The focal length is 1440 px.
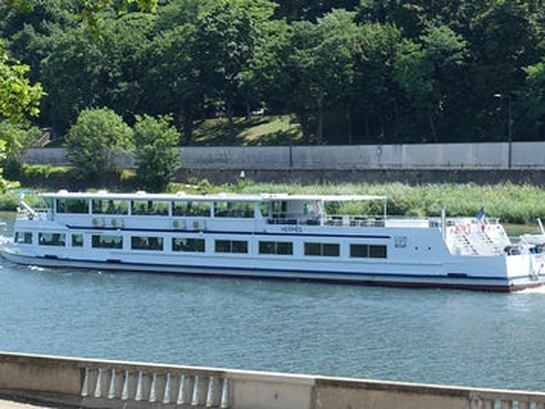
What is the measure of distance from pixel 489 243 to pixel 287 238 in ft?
27.5

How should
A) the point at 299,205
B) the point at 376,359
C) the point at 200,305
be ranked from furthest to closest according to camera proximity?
the point at 299,205, the point at 200,305, the point at 376,359

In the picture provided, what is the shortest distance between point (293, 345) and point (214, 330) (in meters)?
4.43

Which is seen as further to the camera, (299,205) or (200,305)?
(299,205)

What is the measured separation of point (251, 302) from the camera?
5141 cm

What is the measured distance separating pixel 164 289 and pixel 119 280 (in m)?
4.49

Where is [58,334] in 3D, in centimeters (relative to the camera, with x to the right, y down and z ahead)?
(-641, 392, 4367)

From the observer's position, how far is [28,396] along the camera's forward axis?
68.6 ft

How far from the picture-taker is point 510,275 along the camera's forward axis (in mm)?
53482

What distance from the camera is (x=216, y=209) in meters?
60.8

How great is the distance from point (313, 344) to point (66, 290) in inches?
723

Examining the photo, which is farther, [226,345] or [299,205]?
[299,205]

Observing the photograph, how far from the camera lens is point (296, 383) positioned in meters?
19.1

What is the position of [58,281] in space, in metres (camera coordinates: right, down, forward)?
(-8.85, 3.20, 60.36)

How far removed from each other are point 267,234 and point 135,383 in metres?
38.8

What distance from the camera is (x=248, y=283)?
58488 millimetres

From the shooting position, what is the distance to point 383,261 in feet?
185

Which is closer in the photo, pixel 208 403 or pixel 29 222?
pixel 208 403

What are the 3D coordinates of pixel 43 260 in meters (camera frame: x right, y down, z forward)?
(-10.35, 2.52, 65.88)

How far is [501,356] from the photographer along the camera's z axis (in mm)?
38812

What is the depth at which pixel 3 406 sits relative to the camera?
20263 millimetres

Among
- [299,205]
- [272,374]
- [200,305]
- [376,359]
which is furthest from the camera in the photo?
[299,205]

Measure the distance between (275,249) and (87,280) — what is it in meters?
8.14
